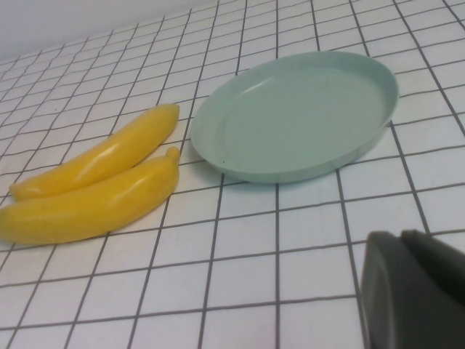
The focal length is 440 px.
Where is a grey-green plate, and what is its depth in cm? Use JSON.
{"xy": [296, 116], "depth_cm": 40.9}
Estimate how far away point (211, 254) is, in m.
0.324
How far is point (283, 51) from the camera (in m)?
0.518
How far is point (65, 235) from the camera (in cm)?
36.7
